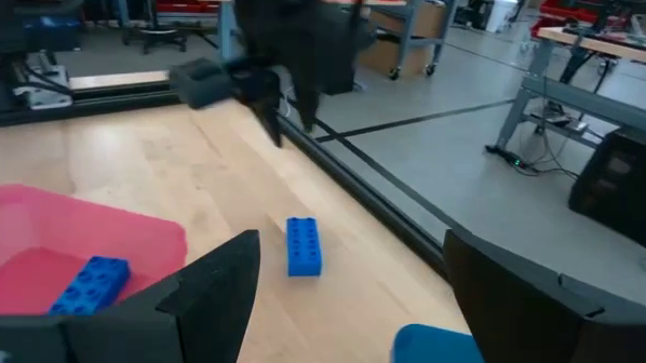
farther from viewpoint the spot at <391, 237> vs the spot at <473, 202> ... The spot at <473, 202>.
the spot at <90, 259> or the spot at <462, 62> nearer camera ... The spot at <90, 259>.
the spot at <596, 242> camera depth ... 1809 mm.
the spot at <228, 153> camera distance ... 504 mm.
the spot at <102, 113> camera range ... 556 mm.
